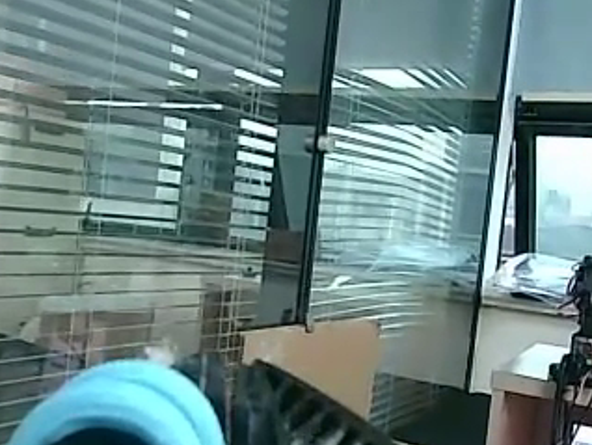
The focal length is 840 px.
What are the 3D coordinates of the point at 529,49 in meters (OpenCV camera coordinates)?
(0.688, -0.509, 2.514)

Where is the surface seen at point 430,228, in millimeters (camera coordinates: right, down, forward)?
(313, 13, 1956)

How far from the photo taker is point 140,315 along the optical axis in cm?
106.2

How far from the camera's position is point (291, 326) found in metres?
1.38

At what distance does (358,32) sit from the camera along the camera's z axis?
1.56 m

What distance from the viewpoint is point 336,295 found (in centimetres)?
154.0

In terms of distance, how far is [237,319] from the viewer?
1.26 m

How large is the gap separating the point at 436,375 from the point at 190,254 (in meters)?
1.06

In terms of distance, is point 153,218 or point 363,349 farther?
point 363,349

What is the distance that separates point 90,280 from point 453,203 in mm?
1292

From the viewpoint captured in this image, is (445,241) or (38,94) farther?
(445,241)

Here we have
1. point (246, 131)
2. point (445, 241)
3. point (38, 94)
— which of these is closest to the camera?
point (38, 94)

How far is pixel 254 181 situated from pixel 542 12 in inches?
61.08

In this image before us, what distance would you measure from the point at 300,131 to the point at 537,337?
1.16m

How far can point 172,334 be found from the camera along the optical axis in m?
1.12

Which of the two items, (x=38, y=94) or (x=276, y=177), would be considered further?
(x=276, y=177)

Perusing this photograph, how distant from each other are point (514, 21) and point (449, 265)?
0.81 m

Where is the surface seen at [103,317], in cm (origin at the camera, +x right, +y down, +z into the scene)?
(-23.2, 11.4, 100.2)

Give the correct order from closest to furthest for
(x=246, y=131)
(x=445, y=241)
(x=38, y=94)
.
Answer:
(x=38, y=94) → (x=246, y=131) → (x=445, y=241)

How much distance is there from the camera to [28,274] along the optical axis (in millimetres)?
897

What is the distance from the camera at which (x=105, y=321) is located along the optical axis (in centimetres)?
100.6

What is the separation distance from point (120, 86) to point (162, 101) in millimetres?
83

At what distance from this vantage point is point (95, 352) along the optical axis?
0.99 meters
